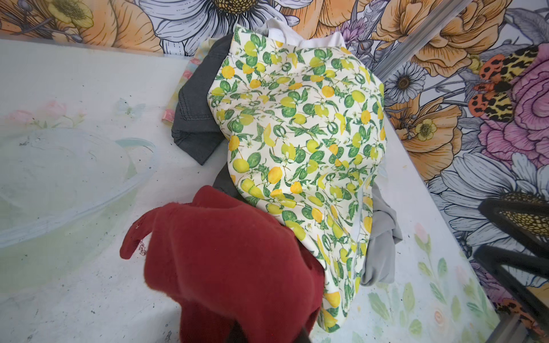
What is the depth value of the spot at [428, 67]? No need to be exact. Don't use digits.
Fifty-nine centimetres.
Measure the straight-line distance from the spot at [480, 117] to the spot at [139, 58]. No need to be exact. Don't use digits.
Eighty-three centimetres.
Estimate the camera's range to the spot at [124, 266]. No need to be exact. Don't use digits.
Twenty-five centimetres.
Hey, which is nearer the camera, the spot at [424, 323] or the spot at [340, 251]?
The spot at [340, 251].
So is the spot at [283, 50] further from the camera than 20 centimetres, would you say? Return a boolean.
True
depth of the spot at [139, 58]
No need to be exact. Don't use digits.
Thirty-eight centimetres.
